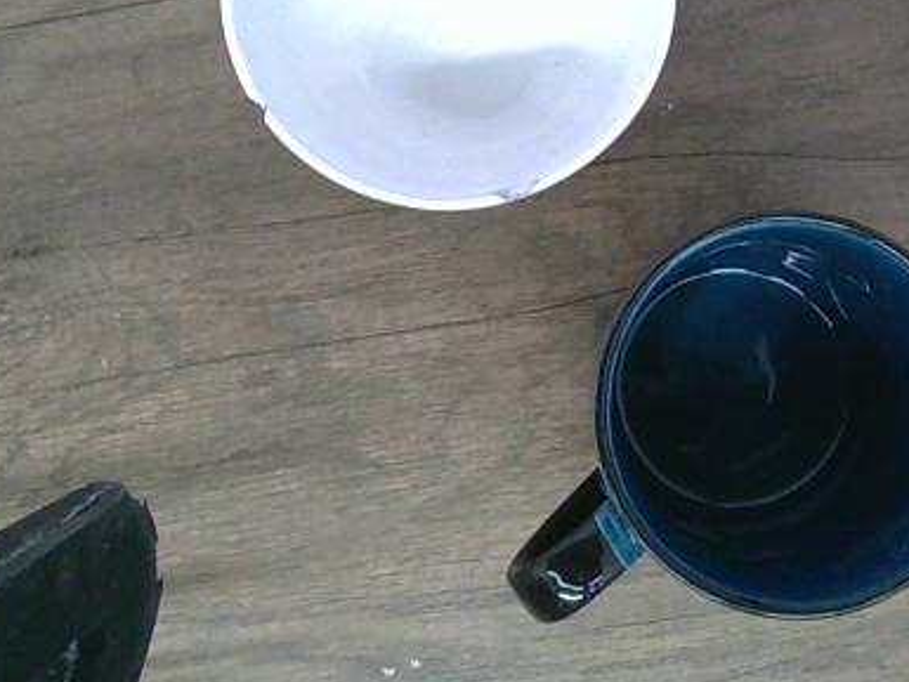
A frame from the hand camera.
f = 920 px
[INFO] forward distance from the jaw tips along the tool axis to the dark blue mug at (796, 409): 6.2 in
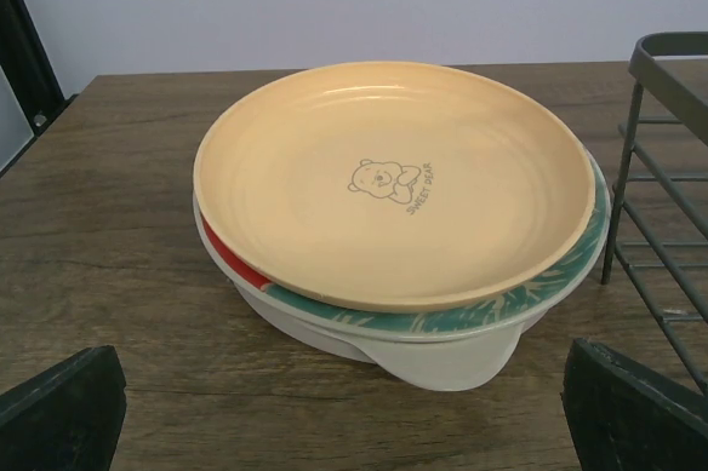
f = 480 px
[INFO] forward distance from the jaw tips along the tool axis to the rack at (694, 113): 2.8 in
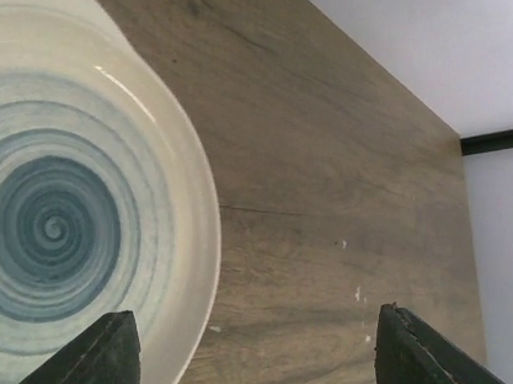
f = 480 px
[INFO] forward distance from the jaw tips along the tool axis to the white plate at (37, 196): 4.3 in
